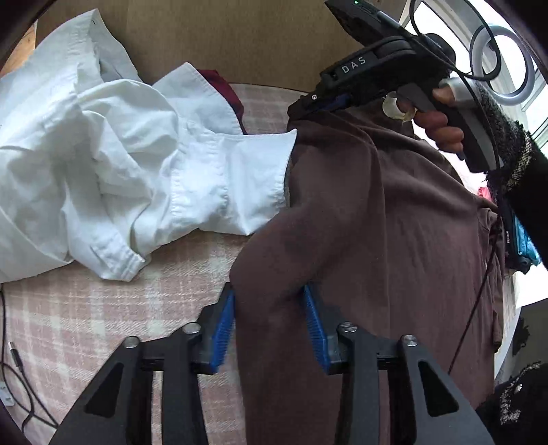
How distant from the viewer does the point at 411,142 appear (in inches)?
7.31

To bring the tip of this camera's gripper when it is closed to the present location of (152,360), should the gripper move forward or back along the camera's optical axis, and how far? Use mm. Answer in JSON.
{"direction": "back", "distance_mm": 73}

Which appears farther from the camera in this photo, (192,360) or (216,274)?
(216,274)

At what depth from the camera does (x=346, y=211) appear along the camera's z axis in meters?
0.13

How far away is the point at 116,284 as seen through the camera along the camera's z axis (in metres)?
0.14

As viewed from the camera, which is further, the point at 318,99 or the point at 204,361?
the point at 318,99

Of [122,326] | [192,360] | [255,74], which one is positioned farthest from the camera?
[255,74]

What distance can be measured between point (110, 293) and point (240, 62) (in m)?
0.31

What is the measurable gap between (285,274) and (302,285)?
0.01m

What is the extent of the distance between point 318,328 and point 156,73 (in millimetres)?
319

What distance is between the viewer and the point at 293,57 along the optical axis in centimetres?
22.0

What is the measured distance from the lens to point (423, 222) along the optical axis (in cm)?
17.6

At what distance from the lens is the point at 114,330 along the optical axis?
120 millimetres

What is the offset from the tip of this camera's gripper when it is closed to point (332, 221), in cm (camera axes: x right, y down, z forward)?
(4.0, -4.1, 0.1)

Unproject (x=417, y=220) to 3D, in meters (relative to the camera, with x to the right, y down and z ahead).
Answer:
(0.143, -0.010, 0.169)

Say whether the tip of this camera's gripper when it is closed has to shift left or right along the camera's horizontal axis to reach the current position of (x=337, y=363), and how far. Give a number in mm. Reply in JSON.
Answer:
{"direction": "right", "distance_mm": 23}

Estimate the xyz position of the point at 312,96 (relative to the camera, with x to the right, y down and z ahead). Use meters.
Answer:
(0.037, -0.121, 0.159)

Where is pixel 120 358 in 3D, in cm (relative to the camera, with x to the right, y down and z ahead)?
(-5.4, 4.6, 5.1)

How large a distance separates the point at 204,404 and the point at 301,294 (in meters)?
0.11

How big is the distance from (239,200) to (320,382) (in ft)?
0.44

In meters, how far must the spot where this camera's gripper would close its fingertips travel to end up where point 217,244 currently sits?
0.06

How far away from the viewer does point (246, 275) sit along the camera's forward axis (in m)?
0.11

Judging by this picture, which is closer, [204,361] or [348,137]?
[204,361]

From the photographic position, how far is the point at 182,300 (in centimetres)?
14.3

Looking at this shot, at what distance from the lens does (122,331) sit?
0.12m

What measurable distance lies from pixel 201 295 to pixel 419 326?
0.608 feet

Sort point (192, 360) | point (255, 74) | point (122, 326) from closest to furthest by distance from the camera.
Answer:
point (192, 360) < point (122, 326) < point (255, 74)
